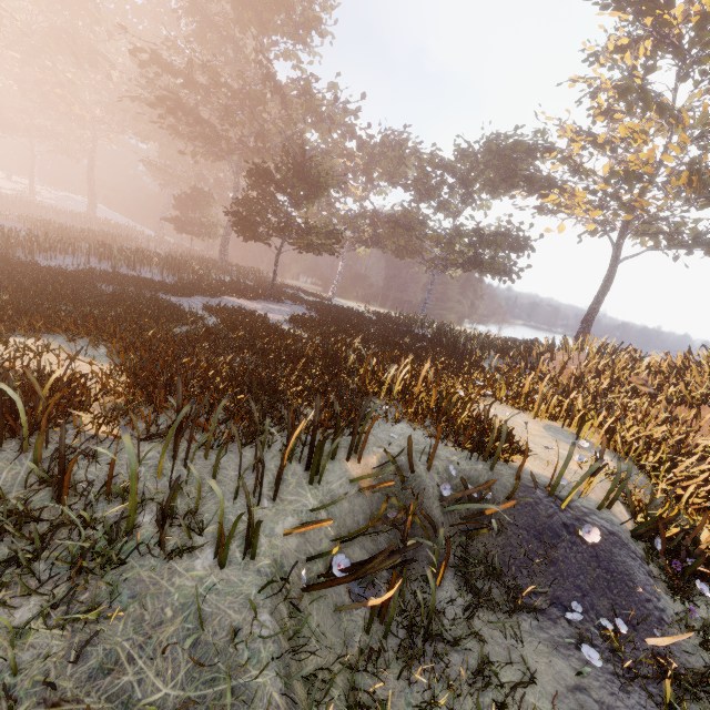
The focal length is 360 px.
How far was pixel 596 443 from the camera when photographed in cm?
941

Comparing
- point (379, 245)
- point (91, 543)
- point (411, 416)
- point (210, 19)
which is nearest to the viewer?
point (91, 543)

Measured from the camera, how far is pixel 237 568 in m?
3.41

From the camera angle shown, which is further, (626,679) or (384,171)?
(384,171)

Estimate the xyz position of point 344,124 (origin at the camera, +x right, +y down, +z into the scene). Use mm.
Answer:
(-1018, -22229, 34281)

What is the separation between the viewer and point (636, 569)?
5.44 metres

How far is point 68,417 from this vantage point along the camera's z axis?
5027 millimetres

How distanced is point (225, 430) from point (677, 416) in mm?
14711

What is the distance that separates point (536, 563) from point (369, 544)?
2600 mm

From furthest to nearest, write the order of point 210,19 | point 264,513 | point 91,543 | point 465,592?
point 210,19 → point 465,592 → point 264,513 → point 91,543

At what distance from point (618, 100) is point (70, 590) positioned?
46763mm

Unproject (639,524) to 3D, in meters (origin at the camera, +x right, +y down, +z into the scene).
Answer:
(5.46, 3.25, 6.81)

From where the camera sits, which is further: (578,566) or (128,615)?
(578,566)

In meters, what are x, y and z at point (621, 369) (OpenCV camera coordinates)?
(12.34, 0.69, 16.42)

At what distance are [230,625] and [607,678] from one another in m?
4.77

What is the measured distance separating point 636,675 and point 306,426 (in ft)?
18.6

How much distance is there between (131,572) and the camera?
3111 mm

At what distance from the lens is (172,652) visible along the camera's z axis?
2.74 m

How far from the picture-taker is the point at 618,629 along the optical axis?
16.5 ft

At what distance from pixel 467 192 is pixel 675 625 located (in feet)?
113

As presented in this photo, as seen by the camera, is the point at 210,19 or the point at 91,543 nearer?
the point at 91,543

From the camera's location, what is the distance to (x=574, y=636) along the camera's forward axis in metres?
4.88

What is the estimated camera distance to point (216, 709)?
2.51 metres
